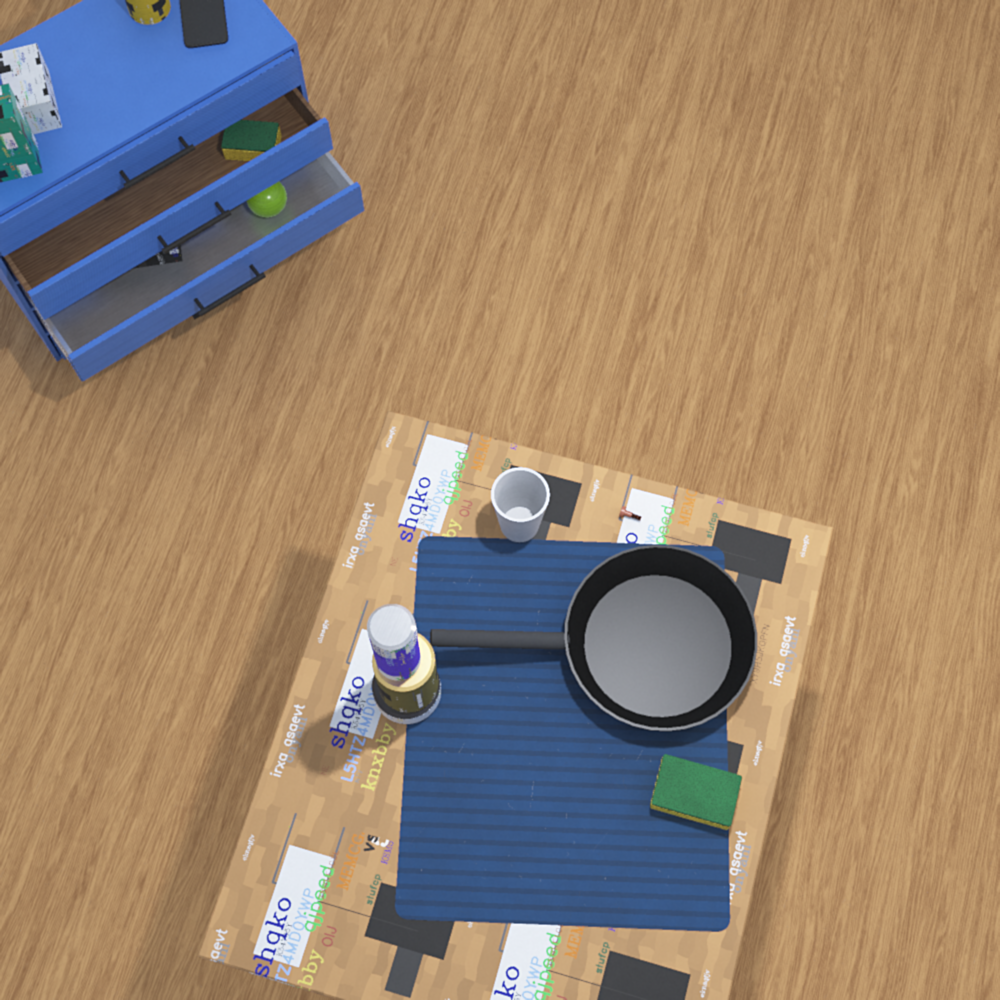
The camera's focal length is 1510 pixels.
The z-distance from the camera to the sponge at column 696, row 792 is 183 centimeters.
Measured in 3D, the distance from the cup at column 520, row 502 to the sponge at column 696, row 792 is 44 centimeters.
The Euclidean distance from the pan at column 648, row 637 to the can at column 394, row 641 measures 42 centimeters.
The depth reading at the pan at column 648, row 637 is 192 centimeters.
